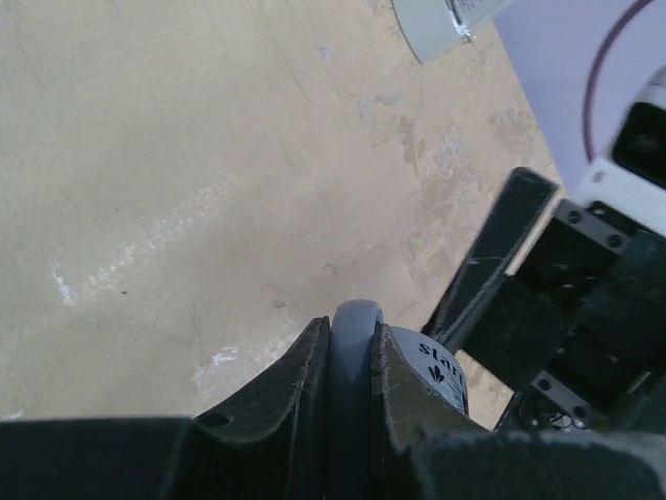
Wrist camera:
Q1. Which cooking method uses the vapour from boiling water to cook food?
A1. Steaming

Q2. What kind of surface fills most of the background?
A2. A worn, stained beige surface

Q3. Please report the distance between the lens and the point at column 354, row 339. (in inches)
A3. 5.0

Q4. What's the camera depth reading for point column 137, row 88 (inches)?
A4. 14.9

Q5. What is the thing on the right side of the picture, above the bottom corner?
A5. It is a blurry black mechanical device with bolts or screws on it.

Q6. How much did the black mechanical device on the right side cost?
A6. The photo can't tell us that

